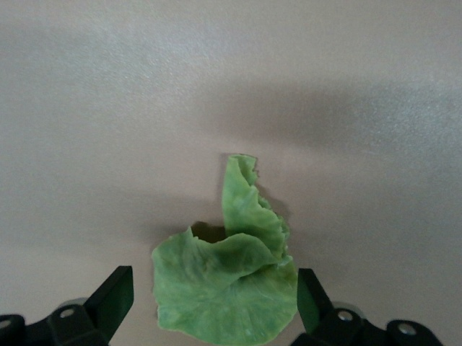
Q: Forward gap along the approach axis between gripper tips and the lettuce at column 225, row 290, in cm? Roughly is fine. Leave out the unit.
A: 2
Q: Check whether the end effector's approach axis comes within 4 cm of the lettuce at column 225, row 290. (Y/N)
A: Y
